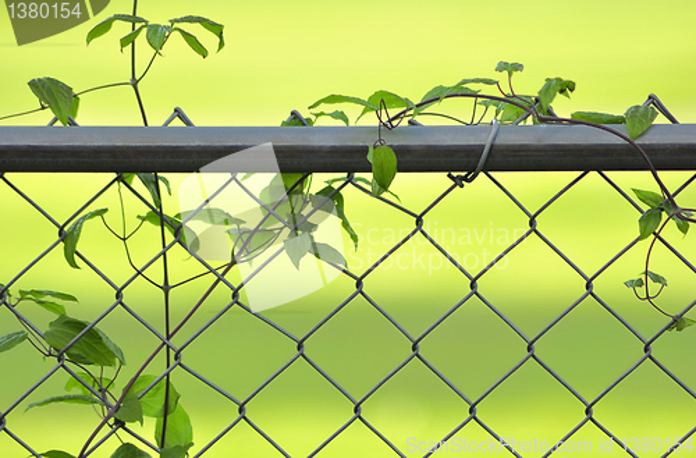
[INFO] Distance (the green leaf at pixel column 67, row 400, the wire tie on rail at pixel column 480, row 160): 32.9 centimeters
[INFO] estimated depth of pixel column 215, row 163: 45.9 centimeters
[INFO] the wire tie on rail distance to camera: 46.4 centimeters
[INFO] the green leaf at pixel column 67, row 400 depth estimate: 51.2 centimeters
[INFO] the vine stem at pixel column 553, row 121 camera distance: 49.5 centimeters
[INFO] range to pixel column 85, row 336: 51.8 centimeters
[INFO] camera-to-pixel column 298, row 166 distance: 46.2 centimeters
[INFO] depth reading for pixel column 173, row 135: 45.4 centimeters
